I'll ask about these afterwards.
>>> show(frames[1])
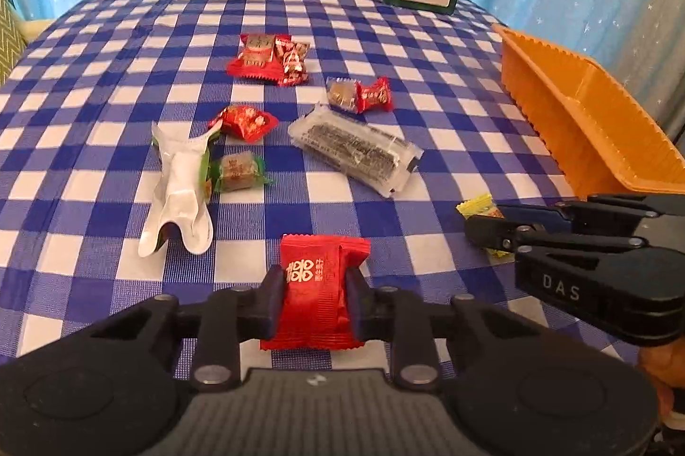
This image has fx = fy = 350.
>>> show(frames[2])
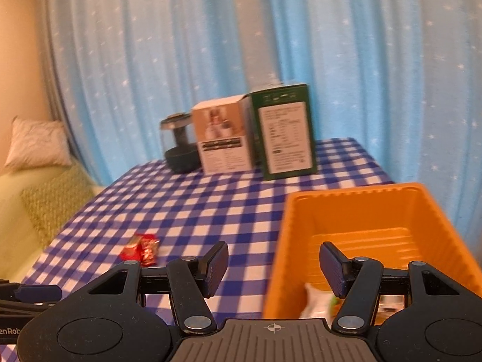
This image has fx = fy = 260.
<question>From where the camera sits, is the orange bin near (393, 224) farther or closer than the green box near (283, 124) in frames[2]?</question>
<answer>closer</answer>
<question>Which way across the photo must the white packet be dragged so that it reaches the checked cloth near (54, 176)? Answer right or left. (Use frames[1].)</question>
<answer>left</answer>
